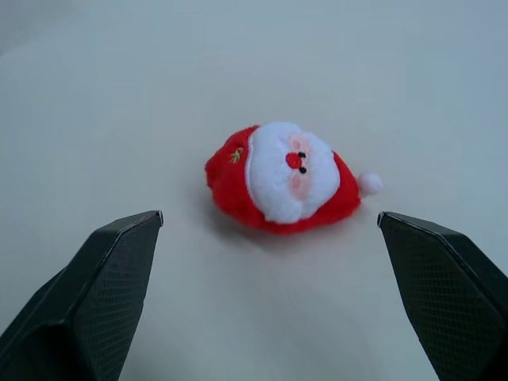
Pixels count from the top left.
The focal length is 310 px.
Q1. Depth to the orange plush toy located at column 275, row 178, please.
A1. roughly 14.7 centimetres

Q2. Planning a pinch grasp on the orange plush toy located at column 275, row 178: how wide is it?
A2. roughly 7.4 centimetres

